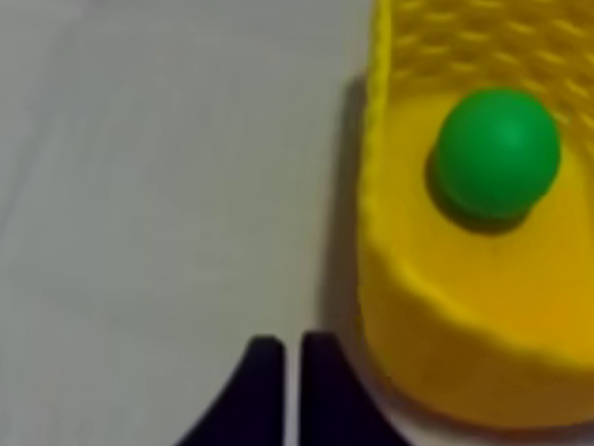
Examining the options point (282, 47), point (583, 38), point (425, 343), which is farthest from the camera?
point (282, 47)

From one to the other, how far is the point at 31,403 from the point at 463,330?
0.17 metres

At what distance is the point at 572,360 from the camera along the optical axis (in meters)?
0.21

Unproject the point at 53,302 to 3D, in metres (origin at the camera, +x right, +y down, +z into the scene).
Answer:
(-0.102, 0.033, 0.293)

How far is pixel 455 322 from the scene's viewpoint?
20.9 cm

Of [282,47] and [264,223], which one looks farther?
[282,47]

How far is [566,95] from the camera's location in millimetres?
378

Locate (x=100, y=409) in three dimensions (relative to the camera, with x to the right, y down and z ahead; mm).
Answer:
(-77, 73, 273)

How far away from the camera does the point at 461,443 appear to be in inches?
11.51

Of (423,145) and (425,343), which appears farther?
(423,145)

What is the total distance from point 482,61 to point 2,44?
0.848 ft

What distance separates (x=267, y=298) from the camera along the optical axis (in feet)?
1.03

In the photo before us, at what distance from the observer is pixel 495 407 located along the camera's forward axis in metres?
0.26

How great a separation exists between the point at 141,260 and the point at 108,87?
0.10 meters

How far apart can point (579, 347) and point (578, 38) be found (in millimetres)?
158

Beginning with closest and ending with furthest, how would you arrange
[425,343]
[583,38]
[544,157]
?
[425,343]
[544,157]
[583,38]

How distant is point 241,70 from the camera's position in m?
0.38

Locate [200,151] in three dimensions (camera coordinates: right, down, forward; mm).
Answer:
(-47, -34, 350)

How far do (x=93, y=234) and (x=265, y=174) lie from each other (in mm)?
88

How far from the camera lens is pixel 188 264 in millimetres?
316

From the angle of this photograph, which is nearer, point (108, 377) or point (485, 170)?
point (108, 377)

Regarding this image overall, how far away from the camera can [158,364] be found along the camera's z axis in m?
0.29

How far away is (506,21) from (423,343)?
19.7 centimetres
